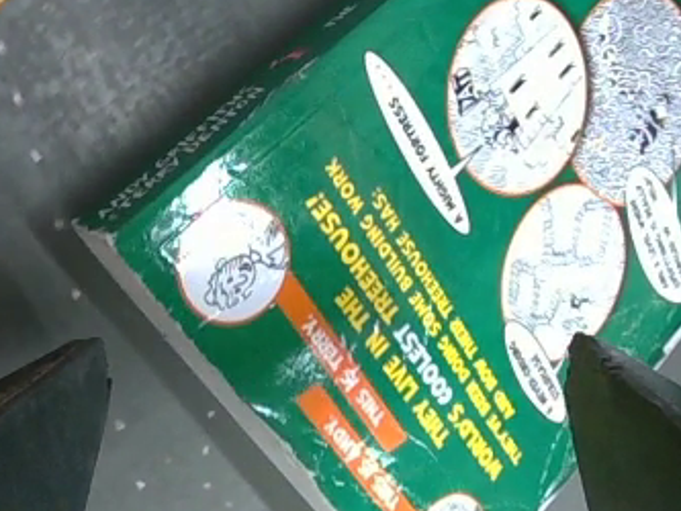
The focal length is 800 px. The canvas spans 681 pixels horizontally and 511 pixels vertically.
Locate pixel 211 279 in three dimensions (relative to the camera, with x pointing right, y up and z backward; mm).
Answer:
(-24, -4, -151)

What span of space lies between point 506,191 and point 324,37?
0.056 metres

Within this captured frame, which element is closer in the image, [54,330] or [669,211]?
[54,330]

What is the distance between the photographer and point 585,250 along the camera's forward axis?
0.204 metres

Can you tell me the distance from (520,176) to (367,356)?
5.6cm

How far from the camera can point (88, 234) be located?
0.486ft

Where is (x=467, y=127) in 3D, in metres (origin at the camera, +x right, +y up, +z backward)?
(0.028, 0.028, -0.178)

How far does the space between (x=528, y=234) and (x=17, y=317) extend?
4.55 inches

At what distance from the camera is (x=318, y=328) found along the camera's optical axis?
0.165 meters

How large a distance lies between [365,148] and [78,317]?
67 mm

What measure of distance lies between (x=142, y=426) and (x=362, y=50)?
0.091m

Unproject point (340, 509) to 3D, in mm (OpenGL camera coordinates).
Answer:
(0, -56, -175)

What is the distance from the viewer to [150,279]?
144 millimetres

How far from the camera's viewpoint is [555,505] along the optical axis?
10.29 inches

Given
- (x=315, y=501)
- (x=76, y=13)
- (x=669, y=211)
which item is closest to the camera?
(x=76, y=13)

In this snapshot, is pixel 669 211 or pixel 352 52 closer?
pixel 352 52

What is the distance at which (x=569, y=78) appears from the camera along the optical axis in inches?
7.55

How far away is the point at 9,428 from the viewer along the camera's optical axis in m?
0.105

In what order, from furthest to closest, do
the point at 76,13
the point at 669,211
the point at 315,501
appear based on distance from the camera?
1. the point at 669,211
2. the point at 315,501
3. the point at 76,13

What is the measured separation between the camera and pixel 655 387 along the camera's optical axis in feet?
0.382

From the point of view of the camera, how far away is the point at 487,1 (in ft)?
0.576

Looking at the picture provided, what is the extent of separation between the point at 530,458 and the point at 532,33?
10.5 cm

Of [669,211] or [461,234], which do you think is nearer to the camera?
[461,234]
